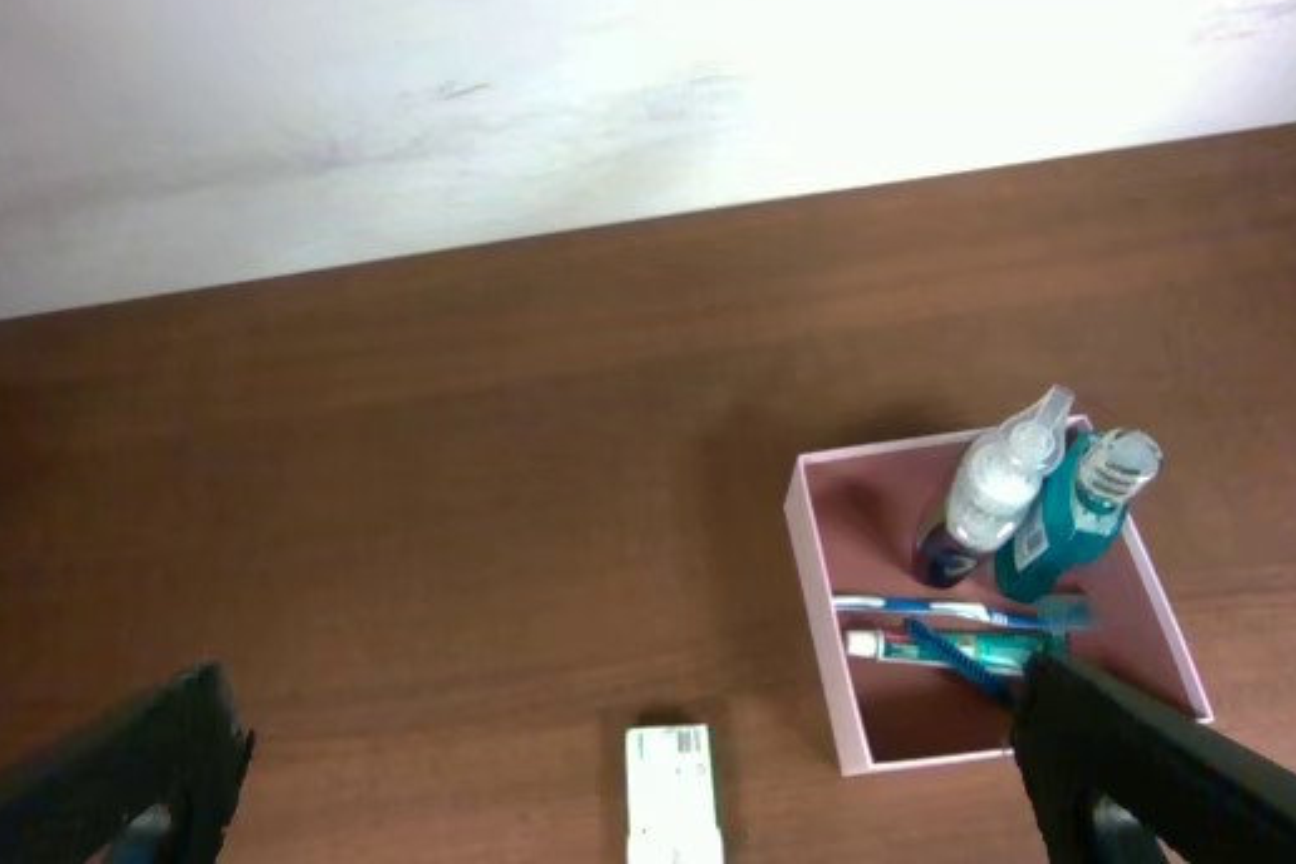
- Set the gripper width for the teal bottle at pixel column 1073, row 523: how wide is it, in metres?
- 0.045 m
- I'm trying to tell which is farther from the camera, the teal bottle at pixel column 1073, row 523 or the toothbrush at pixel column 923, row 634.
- the toothbrush
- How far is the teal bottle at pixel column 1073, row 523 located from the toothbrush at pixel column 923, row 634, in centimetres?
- 14.1 cm
